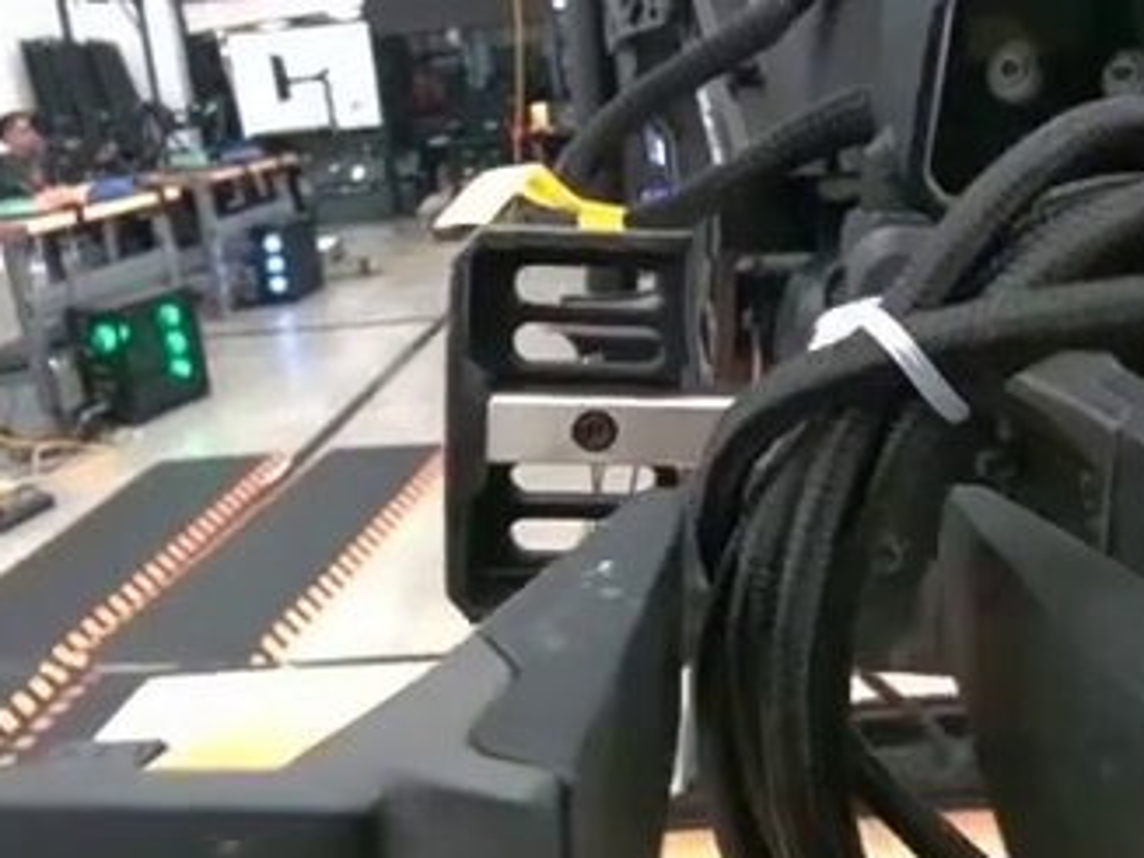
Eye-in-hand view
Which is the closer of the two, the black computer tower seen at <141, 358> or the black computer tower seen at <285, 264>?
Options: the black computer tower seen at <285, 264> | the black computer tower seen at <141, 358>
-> the black computer tower seen at <141, 358>
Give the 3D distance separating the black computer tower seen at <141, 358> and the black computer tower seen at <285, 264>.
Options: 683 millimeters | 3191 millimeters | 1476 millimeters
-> 1476 millimeters
